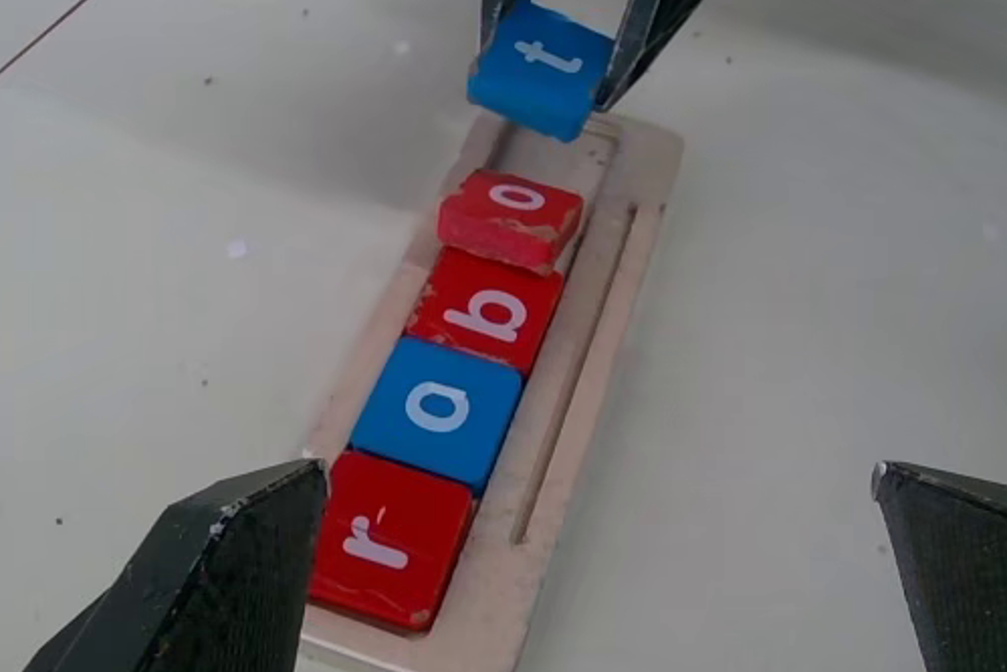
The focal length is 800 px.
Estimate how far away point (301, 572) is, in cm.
9.4
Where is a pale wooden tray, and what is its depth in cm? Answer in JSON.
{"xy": [622, 164], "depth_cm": 22.6}
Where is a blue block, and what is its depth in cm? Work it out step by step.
Pixel: (537, 75)
Opposite edges: (489, 45), (595, 95)
Span in the image = sqrt((595 - 489)^2 + (95 - 45)^2) = 117 px
Actual span: about 2.9 cm
Distance from the camera = focal length * actual span / span in the image = 800 * 2.9 / 117 = 19.8 cm
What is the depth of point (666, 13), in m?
0.196
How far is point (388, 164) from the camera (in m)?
0.233
